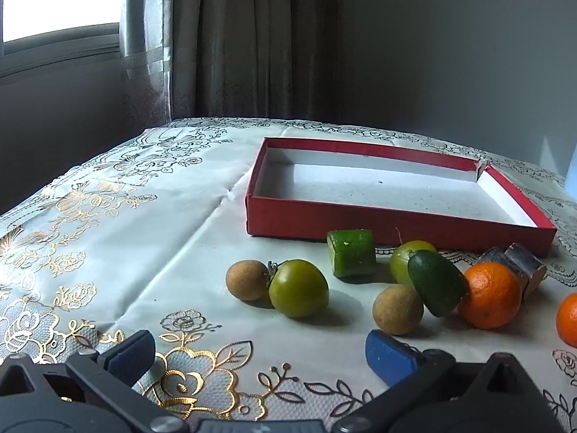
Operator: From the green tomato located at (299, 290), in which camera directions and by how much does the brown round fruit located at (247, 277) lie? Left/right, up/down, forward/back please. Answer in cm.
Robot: left 2.9 centimeters / up 0.7 centimeters / forward 1.4 centimeters
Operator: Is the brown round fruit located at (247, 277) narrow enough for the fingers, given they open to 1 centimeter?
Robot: no
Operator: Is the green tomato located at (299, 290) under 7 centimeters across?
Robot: yes
